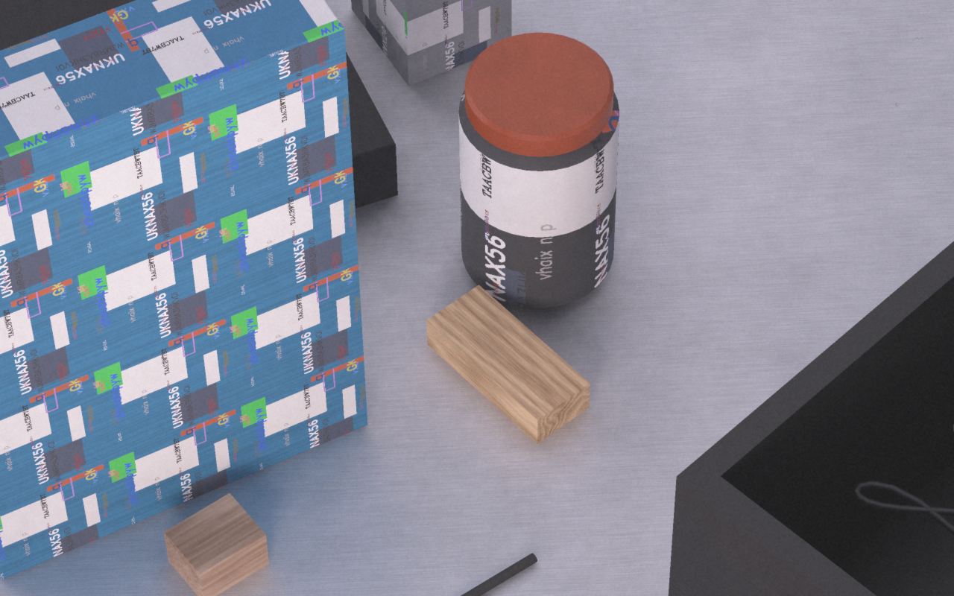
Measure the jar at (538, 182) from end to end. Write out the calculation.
Actual span: about 14.5 cm
Edge pixels: (538, 32), (538, 308)
Span in the image = 308 - 32 = 276 px
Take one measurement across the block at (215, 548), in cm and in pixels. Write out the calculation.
Actual span: about 4.4 cm
Edge pixels: (177, 571), (256, 524)
Span in the image = sqrt((256 - 177)^2 + (571 - 524)^2) = 92 px
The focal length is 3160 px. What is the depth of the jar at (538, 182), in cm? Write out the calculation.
Distance = focal length * actual span / span in the image = 3160 * 14.5 / 276 = 166.0 cm
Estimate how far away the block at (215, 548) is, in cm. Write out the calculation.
Distance = focal length * actual span / span in the image = 3160 * 4.4 / 92 = 151.1 cm
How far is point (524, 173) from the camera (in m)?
1.533
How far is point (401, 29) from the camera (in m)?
1.691
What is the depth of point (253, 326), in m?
1.471
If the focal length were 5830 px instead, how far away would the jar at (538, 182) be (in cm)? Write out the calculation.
Distance = focal length * actual span / span in the image = 5830 * 14.5 / 276 = 306.3 cm
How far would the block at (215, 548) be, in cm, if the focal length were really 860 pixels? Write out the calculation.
Distance = focal length * actual span / span in the image = 860 * 4.4 / 92 = 41.1 cm
